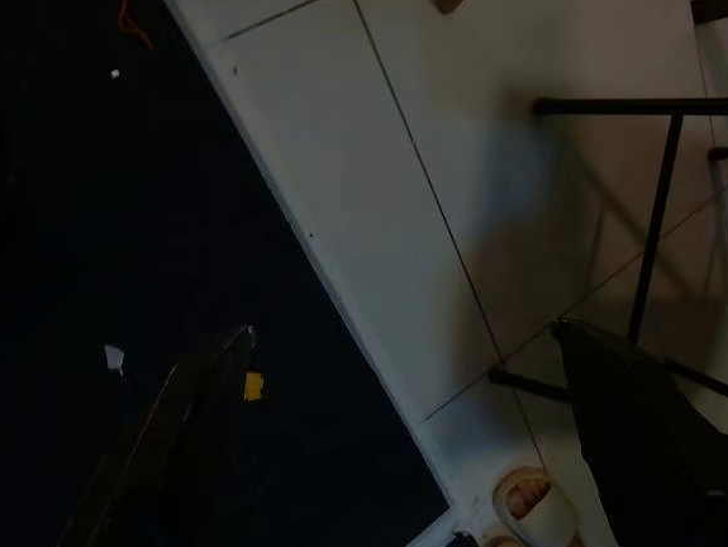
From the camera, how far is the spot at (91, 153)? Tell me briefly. I'd say 48.2 cm.
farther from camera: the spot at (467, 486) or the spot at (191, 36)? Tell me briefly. the spot at (467, 486)
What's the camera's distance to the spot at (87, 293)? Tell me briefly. Maybe 50.6 cm.
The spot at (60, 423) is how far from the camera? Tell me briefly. Close to 52.0 cm.
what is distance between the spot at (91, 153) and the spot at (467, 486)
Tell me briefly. Just about 69.3 cm.
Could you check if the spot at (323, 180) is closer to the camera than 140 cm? yes
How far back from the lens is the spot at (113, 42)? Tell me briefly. Its depth is about 46.8 cm.
